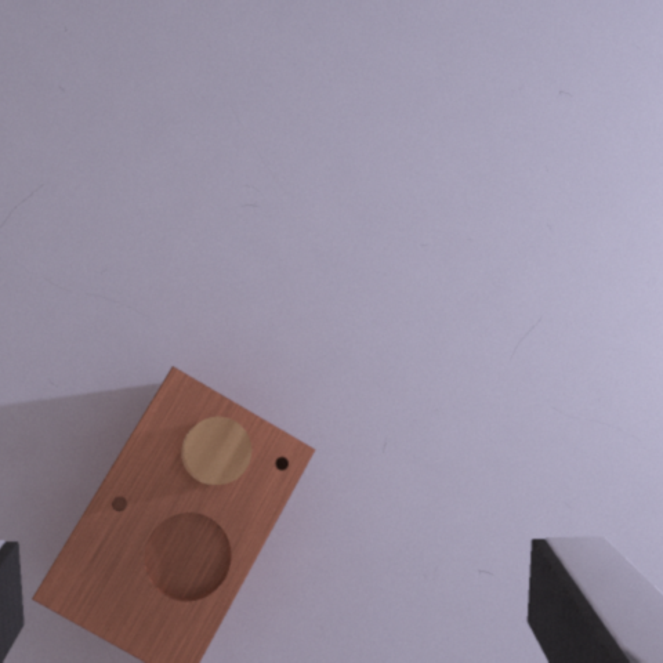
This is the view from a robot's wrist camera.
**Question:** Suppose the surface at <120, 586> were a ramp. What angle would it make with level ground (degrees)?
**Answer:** 0 degrees.

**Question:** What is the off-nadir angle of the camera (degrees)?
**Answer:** 16 degrees.

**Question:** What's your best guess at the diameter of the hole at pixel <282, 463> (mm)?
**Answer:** 4 mm.

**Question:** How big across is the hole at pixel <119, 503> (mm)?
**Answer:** 5 mm.

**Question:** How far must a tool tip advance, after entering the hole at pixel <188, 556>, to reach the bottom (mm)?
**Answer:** 9 mm.

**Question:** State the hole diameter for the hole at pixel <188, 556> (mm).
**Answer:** 27 mm.

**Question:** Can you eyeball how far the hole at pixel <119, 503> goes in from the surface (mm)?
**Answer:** 7 mm.

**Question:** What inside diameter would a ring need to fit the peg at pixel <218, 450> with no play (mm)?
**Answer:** 20 mm.

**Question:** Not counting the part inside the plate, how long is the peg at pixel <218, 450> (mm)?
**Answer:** 16 mm.

